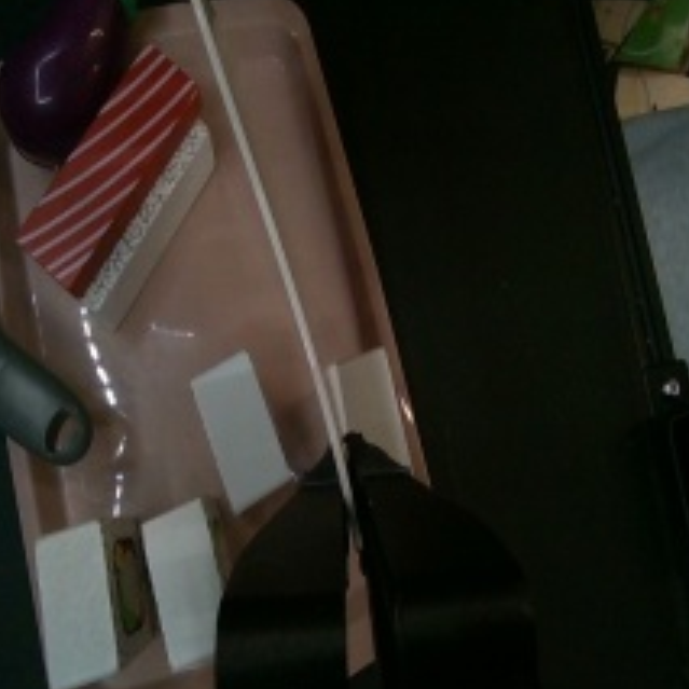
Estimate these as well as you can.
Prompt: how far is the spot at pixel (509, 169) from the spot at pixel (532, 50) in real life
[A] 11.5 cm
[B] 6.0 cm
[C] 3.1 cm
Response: B

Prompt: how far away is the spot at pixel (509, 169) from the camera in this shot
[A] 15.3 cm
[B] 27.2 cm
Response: B

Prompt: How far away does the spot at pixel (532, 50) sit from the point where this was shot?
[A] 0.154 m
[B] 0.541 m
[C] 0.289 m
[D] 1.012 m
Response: C

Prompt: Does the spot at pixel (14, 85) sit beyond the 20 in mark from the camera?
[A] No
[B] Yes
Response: A

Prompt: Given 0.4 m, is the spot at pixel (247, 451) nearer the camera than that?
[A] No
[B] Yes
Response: B

